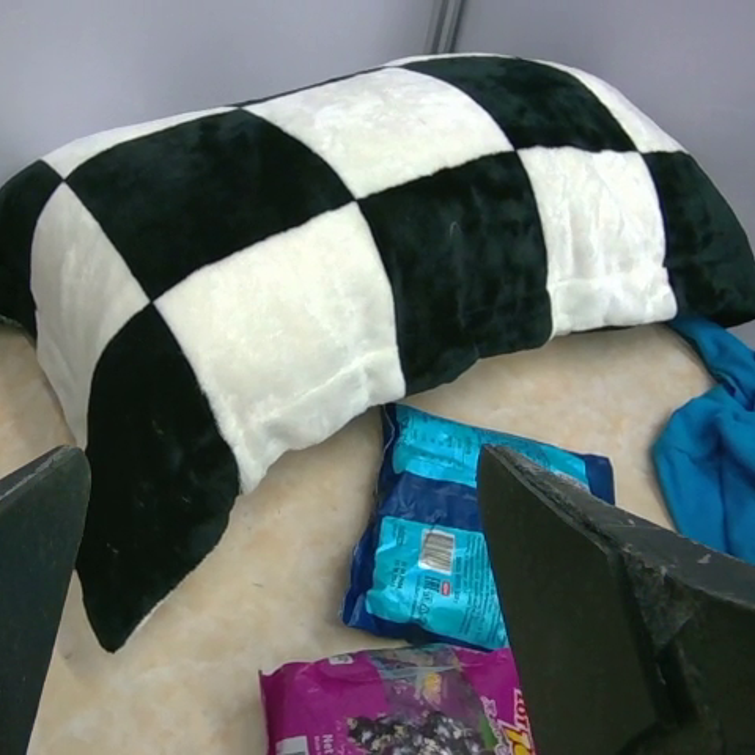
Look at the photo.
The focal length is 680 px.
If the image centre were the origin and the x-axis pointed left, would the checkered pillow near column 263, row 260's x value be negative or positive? Positive
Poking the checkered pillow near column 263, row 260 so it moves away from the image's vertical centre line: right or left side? Right
